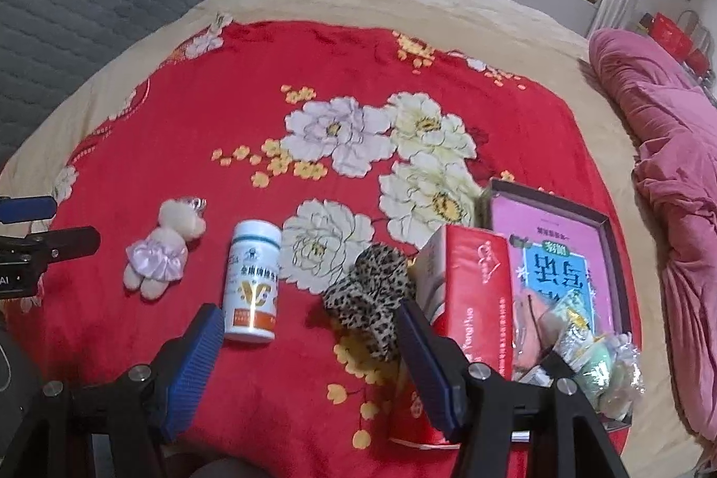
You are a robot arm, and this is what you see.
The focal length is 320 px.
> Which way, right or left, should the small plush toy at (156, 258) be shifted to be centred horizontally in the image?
right
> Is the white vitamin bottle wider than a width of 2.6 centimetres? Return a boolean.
true
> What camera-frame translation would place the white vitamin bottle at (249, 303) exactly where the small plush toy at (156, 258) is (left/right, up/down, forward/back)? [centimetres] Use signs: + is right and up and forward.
-9.6, 3.3, 2.0
